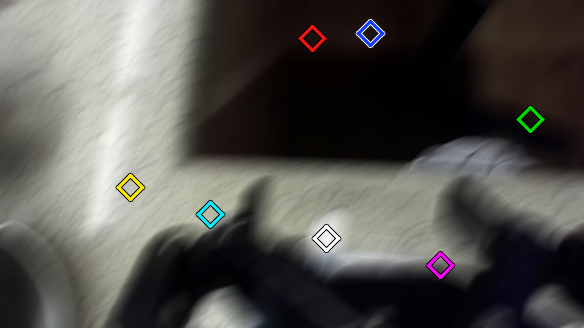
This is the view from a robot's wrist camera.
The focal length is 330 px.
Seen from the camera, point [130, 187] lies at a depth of 29.2 centimeters.
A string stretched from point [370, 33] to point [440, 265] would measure 108.3 centimeters.
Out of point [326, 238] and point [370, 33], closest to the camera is point [326, 238].
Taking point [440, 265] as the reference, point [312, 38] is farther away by 92.9 centimeters.
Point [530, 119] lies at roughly 106.6 centimeters from the camera.
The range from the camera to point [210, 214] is 27.9 centimeters.
